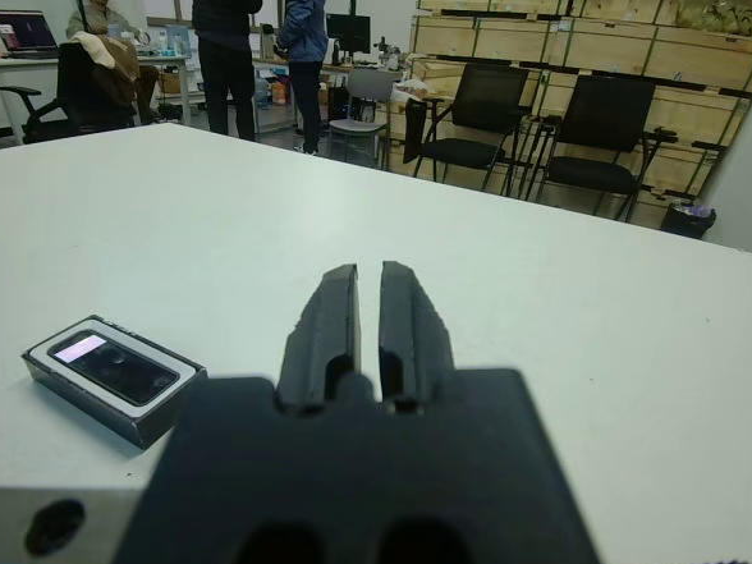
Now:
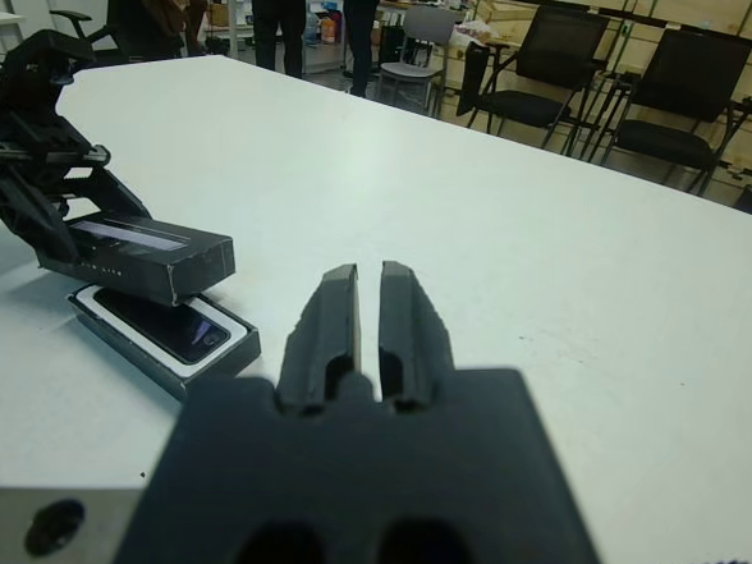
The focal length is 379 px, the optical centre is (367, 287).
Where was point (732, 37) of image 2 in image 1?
[637, 77]
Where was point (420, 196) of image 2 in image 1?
[360, 238]
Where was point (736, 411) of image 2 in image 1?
[640, 398]
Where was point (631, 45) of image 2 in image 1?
[550, 91]
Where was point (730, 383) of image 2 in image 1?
[635, 374]
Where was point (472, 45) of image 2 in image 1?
[410, 101]
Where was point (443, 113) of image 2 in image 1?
[391, 161]
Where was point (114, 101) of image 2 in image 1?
[65, 171]
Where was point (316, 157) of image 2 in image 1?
[264, 210]
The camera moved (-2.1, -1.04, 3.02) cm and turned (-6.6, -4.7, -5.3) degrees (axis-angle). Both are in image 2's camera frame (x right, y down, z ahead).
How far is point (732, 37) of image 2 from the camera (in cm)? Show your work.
Same point in image 1: (637, 77)
Lens distortion: too large to triangulate
Estimated depth ~ 178.4 cm
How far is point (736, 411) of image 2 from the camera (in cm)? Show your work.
Same point in image 1: (640, 398)
Lens distortion: too large to triangulate
Estimated depth ~ 23.2 cm
